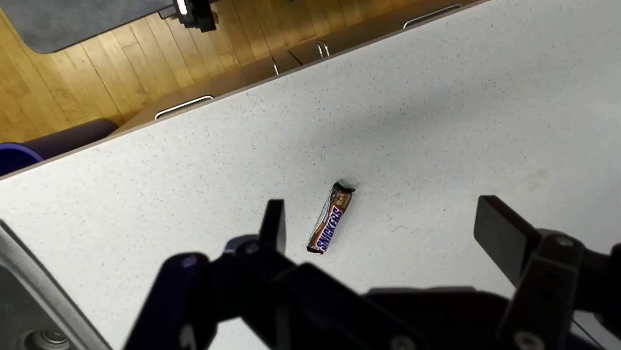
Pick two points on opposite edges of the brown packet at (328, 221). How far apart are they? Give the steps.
True size: about 11.8 cm
Edges: (314, 252), (345, 185)
Size in the image = sqrt((345 - 314)^2 + (252 - 185)^2) = 74 px
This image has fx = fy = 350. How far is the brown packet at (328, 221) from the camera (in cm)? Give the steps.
Depth = focal length * true size / size in the image = 350 * 11.8 / 74 = 55.8 cm
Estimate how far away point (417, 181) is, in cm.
55.7
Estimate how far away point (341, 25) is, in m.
1.307
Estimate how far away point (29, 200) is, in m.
0.485
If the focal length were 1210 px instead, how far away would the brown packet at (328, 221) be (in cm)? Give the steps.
Depth = focal length * true size / size in the image = 1210 * 11.8 / 74 = 192.9 cm
